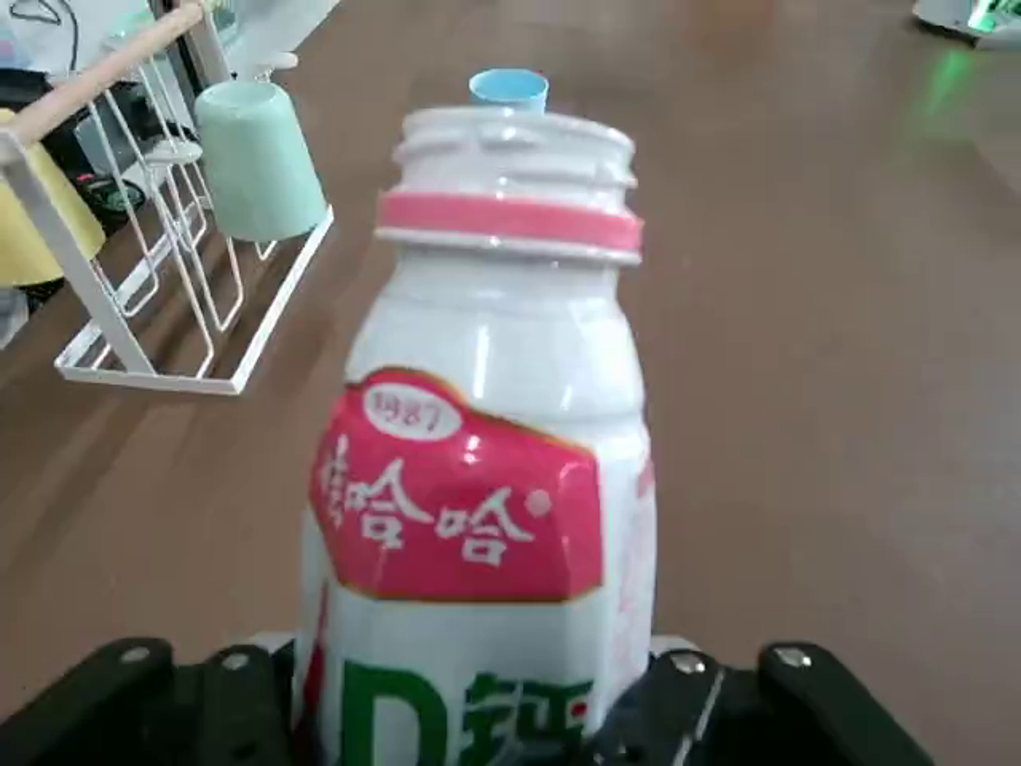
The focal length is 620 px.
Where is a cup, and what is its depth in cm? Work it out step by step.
Pixel: (511, 90)
Edges: (469, 83), (548, 92)
Size in pixels = √((548 - 469)² + (92 - 83)²) = 80 px
Physical size ≈ 7.6 cm
Depth = focal length × physical size / size in pixels = 620 × 7.6 / 80 = 58.9 cm
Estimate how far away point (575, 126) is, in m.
0.081
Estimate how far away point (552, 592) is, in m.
0.078
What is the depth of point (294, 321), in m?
0.480
